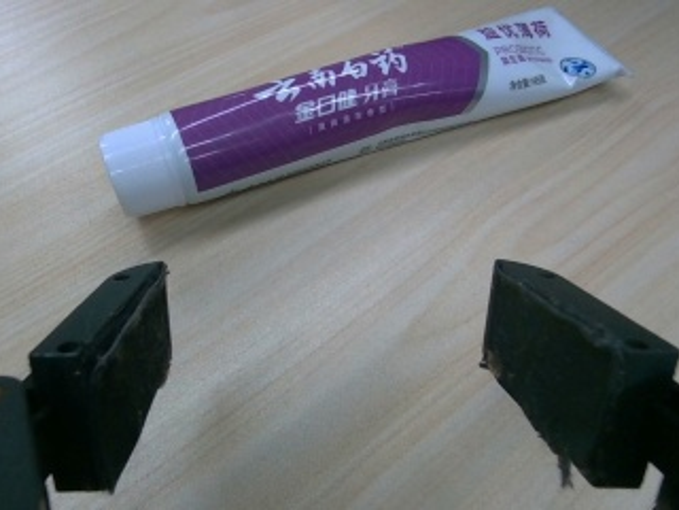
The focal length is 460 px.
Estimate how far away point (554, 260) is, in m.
0.147
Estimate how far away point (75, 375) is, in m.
0.062
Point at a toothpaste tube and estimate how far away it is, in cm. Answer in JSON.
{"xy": [366, 103], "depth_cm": 14.9}
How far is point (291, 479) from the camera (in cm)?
11.6
